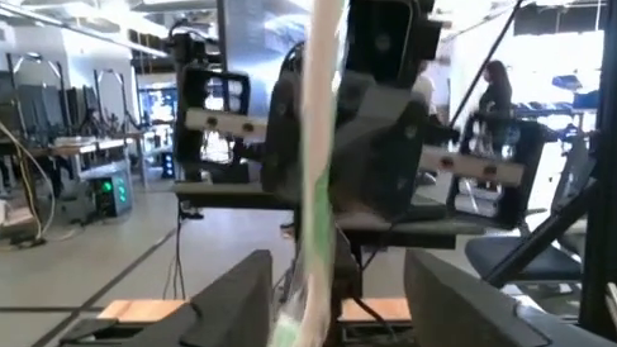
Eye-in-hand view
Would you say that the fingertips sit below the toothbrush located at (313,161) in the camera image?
Yes.

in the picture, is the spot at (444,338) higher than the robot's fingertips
No.

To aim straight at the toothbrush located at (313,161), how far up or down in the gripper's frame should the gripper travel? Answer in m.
Up: 0.021 m.

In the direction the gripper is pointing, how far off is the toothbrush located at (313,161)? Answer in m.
0.025 m.

